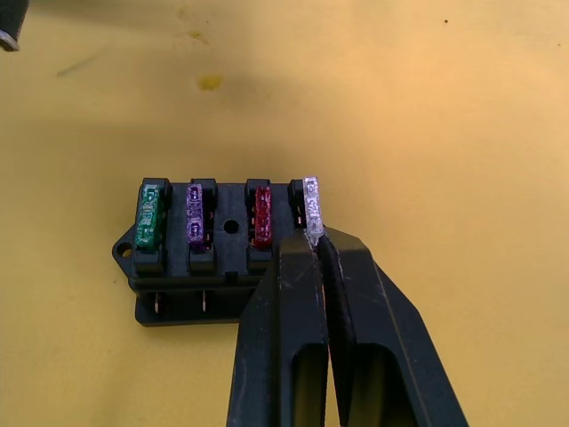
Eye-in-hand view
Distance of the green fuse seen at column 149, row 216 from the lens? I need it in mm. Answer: 105 millimeters.
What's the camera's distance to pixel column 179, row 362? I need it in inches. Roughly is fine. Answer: 4 inches.
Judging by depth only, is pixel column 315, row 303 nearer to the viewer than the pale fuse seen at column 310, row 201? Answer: Yes.
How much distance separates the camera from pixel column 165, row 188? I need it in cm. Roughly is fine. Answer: 11 centimeters.
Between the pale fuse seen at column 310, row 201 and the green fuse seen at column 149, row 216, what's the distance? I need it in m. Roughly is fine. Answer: 0.05 meters.
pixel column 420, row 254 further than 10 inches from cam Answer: No.
